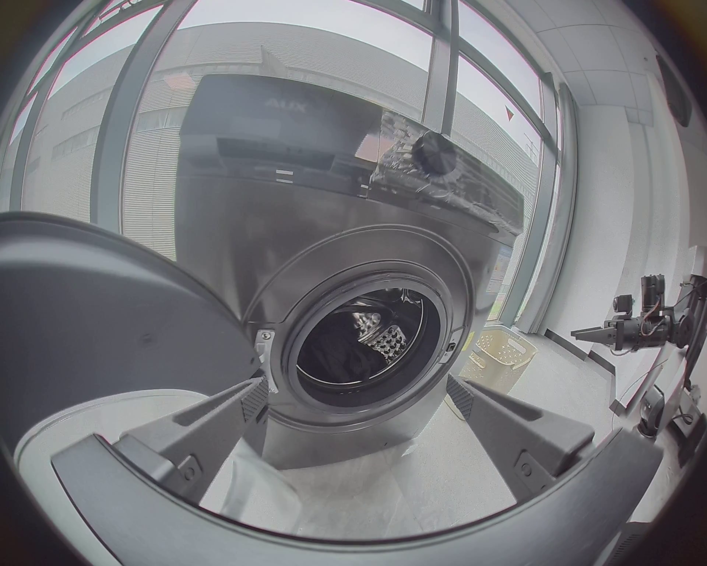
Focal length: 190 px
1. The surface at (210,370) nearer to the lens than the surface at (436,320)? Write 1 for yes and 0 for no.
1
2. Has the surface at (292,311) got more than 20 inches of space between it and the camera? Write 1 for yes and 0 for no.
0
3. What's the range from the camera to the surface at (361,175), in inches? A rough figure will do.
7
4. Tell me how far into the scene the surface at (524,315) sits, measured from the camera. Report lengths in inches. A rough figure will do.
60
